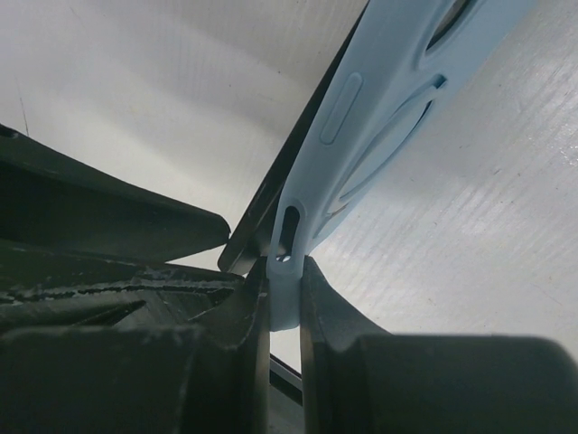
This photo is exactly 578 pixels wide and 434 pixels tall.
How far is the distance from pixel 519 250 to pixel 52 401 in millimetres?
168

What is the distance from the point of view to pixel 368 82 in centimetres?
7.3

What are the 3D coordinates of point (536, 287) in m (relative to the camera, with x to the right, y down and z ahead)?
(0.109, 0.029, 0.154)

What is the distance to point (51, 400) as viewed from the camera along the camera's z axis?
0.099 feet

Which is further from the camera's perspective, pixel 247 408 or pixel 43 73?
pixel 43 73

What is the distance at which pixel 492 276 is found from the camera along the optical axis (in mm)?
160

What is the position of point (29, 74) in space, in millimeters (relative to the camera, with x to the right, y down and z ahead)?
(-175, -99, 235)

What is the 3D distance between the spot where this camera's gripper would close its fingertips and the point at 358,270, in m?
0.060

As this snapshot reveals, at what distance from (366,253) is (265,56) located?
10.8 centimetres

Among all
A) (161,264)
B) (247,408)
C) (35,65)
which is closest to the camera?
(247,408)

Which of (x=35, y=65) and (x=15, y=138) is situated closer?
(x=15, y=138)

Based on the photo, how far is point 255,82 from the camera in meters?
0.164

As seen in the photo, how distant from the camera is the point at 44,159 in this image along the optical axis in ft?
0.347

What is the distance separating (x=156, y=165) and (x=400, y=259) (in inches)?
6.23

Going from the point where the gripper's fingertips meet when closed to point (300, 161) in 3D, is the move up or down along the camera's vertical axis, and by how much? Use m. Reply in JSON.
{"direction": "up", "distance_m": 0.033}

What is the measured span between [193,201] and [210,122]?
5.9 centimetres

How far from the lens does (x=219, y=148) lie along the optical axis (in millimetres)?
194

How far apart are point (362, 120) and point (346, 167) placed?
1.3 centimetres

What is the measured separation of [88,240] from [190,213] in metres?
0.036

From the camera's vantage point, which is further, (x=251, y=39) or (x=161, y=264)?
(x=251, y=39)

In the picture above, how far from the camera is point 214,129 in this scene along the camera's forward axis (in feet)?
0.619

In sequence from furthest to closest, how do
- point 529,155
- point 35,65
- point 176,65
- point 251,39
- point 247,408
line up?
1. point 35,65
2. point 176,65
3. point 251,39
4. point 529,155
5. point 247,408

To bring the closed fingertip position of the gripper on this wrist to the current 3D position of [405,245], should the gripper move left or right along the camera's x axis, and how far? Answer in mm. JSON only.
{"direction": "right", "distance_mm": 58}

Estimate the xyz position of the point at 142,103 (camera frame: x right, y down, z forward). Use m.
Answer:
(-0.086, -0.068, 0.202)

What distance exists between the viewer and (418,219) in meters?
0.162

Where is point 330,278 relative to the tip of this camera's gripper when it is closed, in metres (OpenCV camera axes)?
(0.025, 0.015, 0.057)

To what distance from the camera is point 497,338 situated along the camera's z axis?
0.034 m
